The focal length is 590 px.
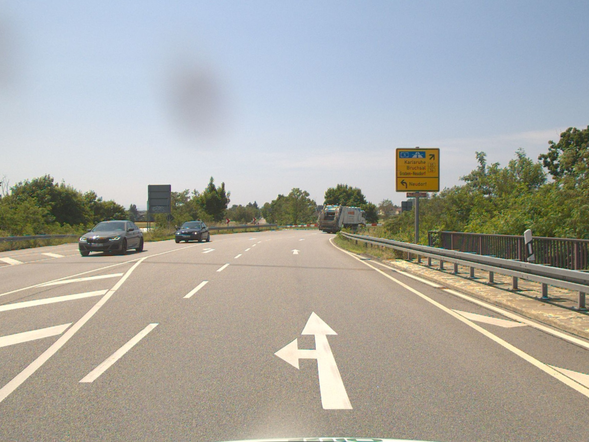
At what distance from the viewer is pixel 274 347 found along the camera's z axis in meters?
7.08

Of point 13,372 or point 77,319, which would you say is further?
point 77,319

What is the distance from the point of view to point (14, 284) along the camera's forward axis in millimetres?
14025

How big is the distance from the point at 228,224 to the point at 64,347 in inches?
2421

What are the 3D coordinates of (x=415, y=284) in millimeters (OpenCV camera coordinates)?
(2907, 1460, 14282)

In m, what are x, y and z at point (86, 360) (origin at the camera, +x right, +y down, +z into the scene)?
(-2.19, 1.40, 6.31)

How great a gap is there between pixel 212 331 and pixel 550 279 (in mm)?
5833

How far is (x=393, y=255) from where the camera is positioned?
22496mm

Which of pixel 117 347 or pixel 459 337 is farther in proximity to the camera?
pixel 459 337

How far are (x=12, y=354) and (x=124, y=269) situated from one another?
1115 cm

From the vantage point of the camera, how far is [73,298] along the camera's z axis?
1119cm

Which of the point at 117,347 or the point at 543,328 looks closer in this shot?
the point at 117,347

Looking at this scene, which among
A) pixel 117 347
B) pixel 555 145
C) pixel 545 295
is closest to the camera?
pixel 117 347

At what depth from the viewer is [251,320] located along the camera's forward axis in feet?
29.1

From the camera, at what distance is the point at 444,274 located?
15932 millimetres

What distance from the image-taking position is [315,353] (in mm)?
6772

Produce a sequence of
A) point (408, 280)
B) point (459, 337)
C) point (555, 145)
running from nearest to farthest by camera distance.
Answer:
point (459, 337) → point (408, 280) → point (555, 145)

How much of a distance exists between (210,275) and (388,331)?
8487 mm

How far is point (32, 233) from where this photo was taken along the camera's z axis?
4055cm

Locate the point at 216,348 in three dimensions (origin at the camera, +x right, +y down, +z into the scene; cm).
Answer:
(-90, 142, 692)

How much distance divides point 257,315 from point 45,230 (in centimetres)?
4636

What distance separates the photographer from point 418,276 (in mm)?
16449

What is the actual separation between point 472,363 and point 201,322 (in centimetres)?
405
